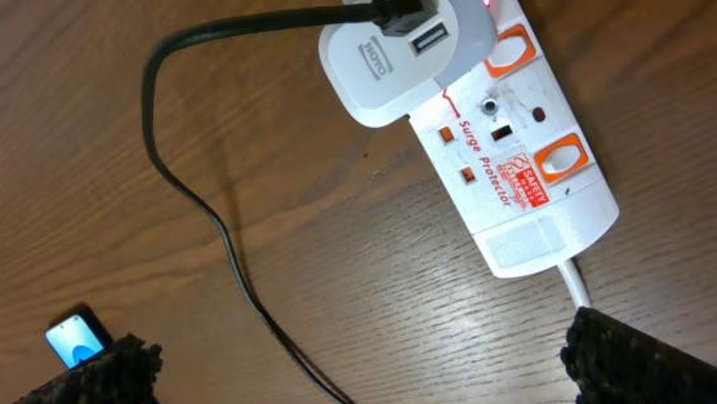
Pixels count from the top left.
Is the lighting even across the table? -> No, there is a bright patch of glare on the wood toward the lower right.
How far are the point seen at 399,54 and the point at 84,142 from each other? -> Approx. 267 millimetres.
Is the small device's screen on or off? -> The screen is on, glowing light blue and white.
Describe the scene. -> A white power strip with orange-framed switches lies on a brown wood-grain table, with a white and grey adapter plugged into it. A black cable curves from the adapter down across the table. Dark gripper fingers show at the bottom corners, and a small device with a lit screen is near the left one.
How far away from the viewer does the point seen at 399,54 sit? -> Approx. 167 millimetres.
